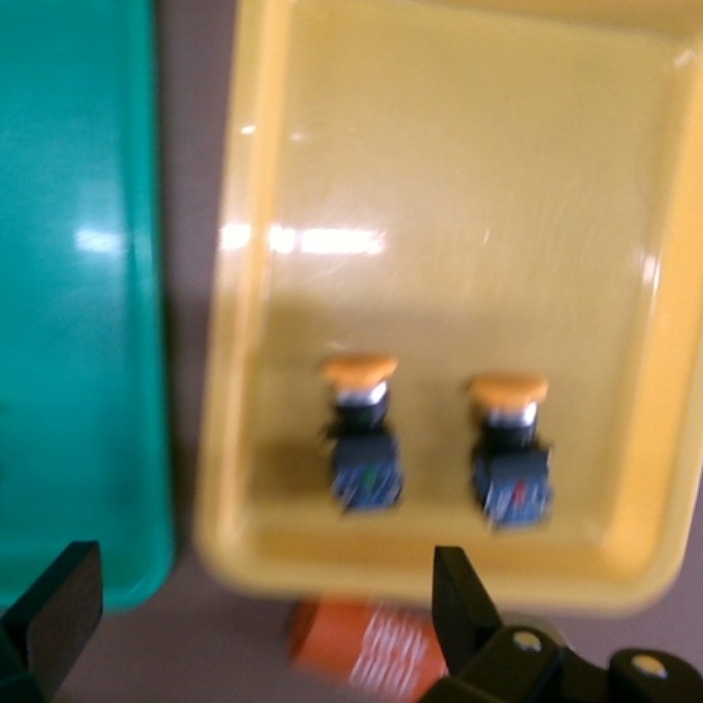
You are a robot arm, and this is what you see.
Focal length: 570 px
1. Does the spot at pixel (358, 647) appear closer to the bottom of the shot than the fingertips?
Yes.
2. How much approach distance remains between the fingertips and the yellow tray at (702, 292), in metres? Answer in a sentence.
Counting only the direction the gripper points, the yellow tray at (702, 292) is ahead of the jaw tips by 0.145 m.
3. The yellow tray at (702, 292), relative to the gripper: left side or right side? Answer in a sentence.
To reach the yellow tray at (702, 292), the hand has to go right.
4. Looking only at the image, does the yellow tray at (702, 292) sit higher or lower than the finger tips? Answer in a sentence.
In the image, the yellow tray at (702, 292) appears higher than the finger tips.
